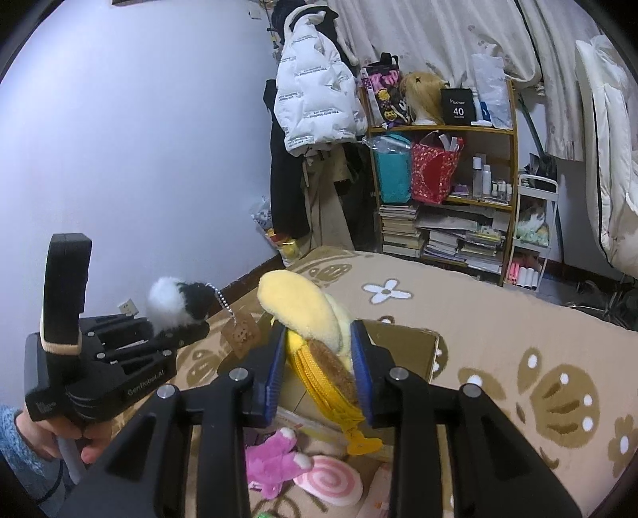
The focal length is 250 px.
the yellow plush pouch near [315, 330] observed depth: 0.114 m
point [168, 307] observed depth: 0.169 m
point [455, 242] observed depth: 1.064 m
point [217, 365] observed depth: 0.433 m
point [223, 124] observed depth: 1.093 m
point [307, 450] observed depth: 0.267 m
